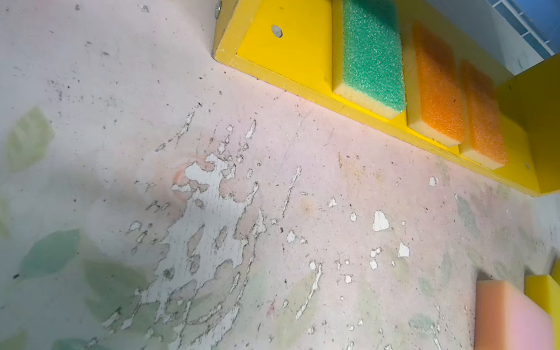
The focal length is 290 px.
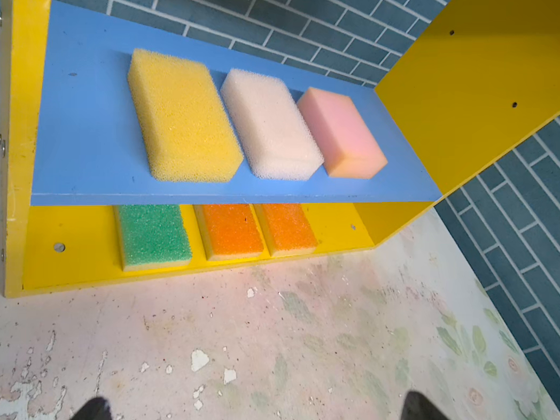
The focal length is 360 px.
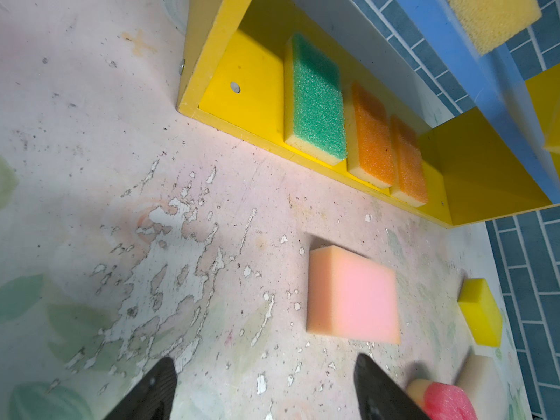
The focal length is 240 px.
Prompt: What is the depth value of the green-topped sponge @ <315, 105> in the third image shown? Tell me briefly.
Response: 24.5 centimeters or so.

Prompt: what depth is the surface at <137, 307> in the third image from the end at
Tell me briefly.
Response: That's 15.2 centimeters.

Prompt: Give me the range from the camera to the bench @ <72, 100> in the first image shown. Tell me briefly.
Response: About 16.9 centimeters.

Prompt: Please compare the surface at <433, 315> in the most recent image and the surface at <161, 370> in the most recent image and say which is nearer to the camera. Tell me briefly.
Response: Looks like the surface at <161, 370> in the most recent image.

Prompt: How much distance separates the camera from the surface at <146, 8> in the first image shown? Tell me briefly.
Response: The camera is 20.7 centimeters from the surface at <146, 8> in the first image shown.

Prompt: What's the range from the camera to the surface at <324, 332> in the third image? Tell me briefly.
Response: About 19.5 centimeters from the camera.

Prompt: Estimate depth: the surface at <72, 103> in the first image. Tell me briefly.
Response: Its depth is about 16.9 centimeters.

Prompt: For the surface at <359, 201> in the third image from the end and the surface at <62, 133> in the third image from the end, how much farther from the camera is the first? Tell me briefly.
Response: Roughly 8.6 centimeters.

